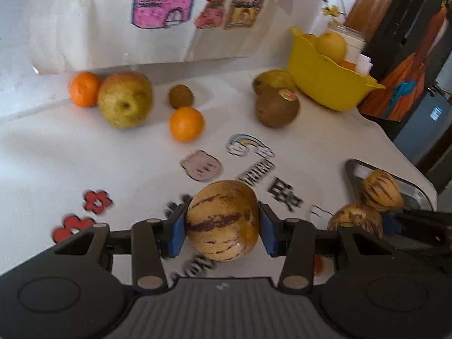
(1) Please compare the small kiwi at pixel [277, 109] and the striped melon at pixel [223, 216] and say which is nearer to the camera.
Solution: the striped melon
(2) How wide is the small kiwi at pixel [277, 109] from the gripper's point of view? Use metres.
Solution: about 0.056 m
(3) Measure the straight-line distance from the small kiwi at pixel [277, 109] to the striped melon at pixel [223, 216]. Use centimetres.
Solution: about 19.8 cm
